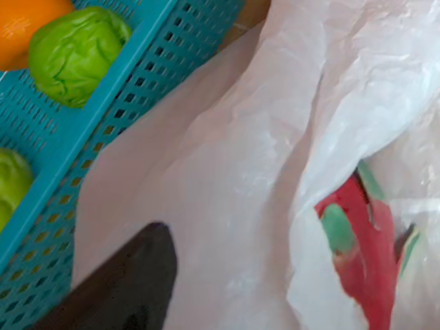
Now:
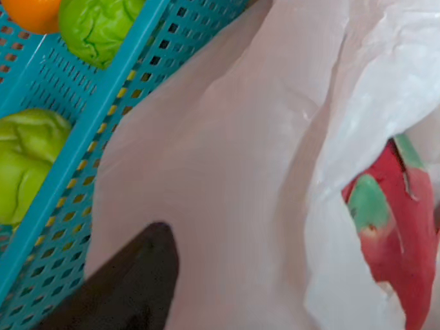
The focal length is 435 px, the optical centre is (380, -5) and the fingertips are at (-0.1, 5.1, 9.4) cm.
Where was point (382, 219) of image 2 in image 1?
[347, 246]
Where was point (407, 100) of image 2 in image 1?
[376, 127]
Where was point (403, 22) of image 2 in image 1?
[373, 63]
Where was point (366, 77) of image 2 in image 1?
[343, 108]
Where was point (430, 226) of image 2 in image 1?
[391, 256]
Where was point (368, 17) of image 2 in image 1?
[343, 58]
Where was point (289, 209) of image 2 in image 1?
[272, 223]
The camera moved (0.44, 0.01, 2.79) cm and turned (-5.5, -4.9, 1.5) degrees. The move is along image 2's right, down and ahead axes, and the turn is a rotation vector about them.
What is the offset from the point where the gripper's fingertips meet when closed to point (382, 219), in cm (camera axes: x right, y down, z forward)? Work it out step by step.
Match in image 1: (347, 246)
Lens distortion: small, but non-square pixels can throw off triangulation
Depth ≈ 18.8 cm
Right of the camera ≈ 0.1 cm
Down from the camera ≈ 9.1 cm
From the fingertips = (right, down, depth) - fingertips = (0.1, 9.1, 18.8) - (-0.1, 5.1, 9.4) = (0.2, 4.0, 9.4) cm
Between the fingers? no
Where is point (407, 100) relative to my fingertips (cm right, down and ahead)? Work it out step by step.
Match in image 1: (376, 127)
Lens distortion: small, but non-square pixels can throw off triangulation
Depth ≈ 11.8 cm
Right of the camera ≈ 0.7 cm
Down from the camera ≈ 2.7 cm
From the fingertips = (right, down, depth) - fingertips = (0.7, 2.7, 11.8) - (-0.1, 5.1, 9.4) = (0.8, -2.4, 2.4) cm
Between the fingers? no
